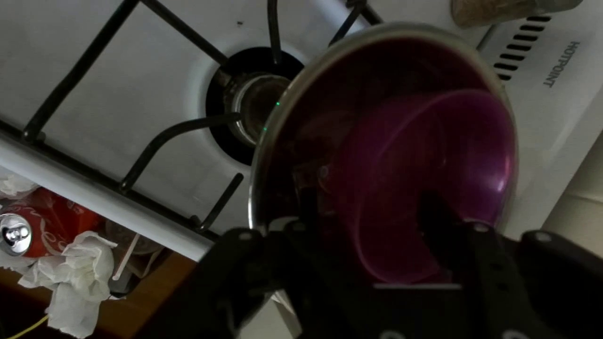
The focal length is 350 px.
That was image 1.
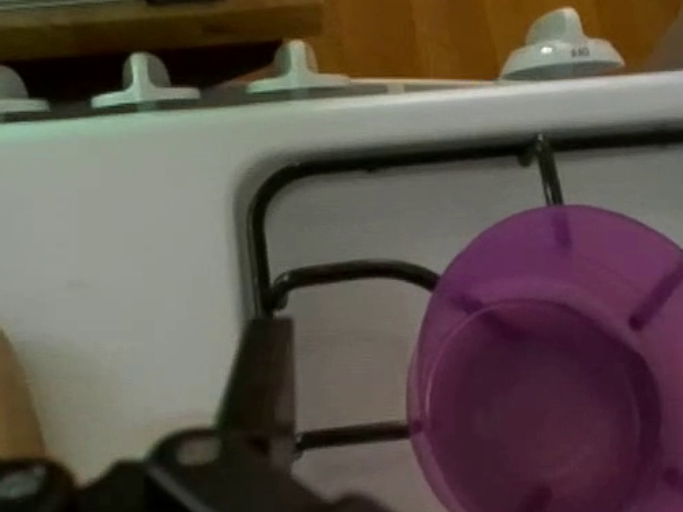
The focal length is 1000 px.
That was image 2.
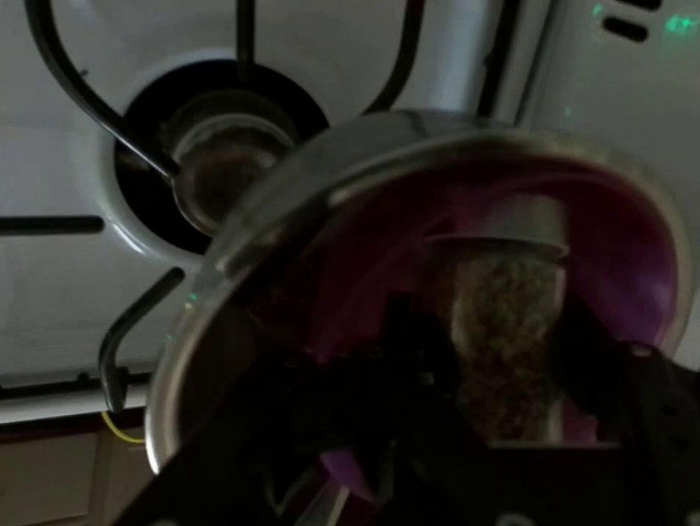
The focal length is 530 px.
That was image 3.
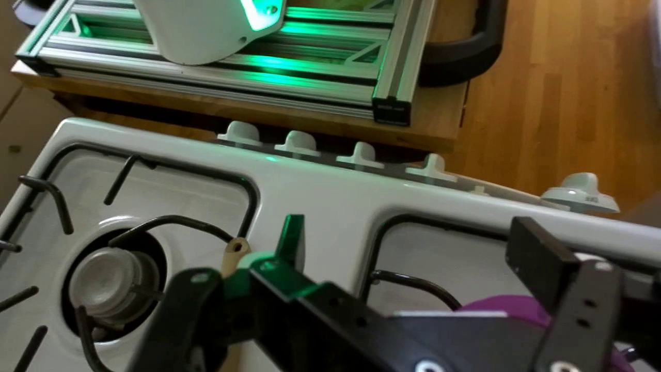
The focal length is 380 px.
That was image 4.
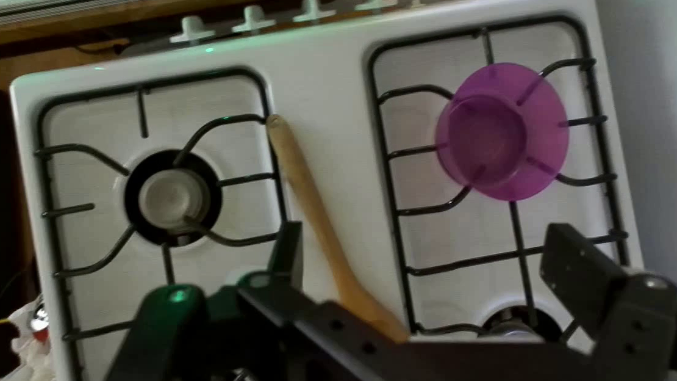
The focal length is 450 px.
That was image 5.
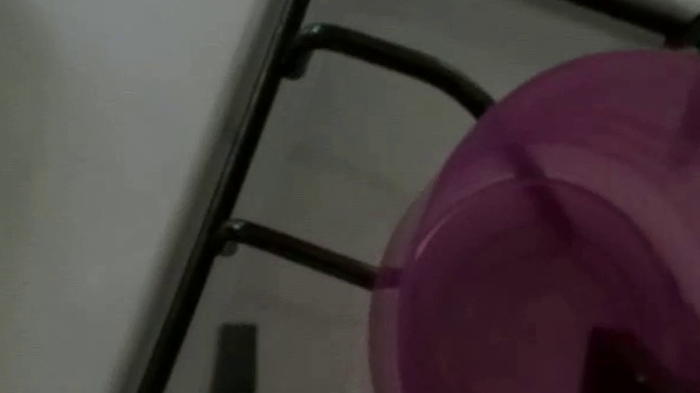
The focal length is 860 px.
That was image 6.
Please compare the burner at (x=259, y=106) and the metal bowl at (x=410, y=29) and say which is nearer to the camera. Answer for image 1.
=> the metal bowl
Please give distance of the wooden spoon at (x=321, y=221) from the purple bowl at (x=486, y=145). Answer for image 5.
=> 18.1 centimetres
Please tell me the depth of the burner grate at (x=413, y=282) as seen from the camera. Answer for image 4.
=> 25.0 centimetres
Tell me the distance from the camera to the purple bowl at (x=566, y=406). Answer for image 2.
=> 36.6 centimetres
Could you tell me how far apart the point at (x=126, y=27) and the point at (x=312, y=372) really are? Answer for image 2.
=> 20.7 centimetres
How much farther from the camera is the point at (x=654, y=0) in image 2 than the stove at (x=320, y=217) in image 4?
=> 123.5 centimetres
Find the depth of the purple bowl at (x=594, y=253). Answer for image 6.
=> 24.0 centimetres
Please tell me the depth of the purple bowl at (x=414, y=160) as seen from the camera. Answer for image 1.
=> 22.3 centimetres
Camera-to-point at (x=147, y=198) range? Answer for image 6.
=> 23.9 centimetres
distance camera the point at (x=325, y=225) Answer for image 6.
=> 25.1 centimetres
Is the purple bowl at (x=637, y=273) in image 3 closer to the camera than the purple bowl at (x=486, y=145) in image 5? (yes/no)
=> yes
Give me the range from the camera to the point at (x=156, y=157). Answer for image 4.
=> 36.7 centimetres
